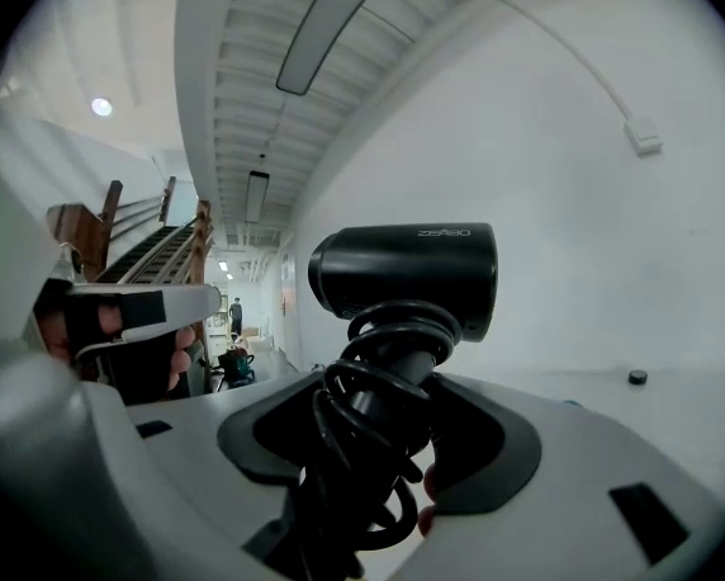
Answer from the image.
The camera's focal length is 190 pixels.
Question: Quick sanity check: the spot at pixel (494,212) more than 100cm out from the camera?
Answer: no

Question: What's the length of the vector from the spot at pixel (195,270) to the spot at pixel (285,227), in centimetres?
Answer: The spot at pixel (195,270) and the spot at pixel (285,227) are 178.0cm apart.

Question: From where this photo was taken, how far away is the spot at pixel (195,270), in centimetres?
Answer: The distance between the lens and the spot at pixel (195,270) is 200.5cm.

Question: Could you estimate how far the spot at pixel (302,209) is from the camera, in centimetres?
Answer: The spot at pixel (302,209) is at a depth of 243.2cm.

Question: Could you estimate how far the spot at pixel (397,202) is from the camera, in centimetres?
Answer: The distance between the lens and the spot at pixel (397,202) is 90.2cm.

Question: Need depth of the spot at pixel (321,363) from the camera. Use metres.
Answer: The range from the camera to the spot at pixel (321,363) is 1.971m.

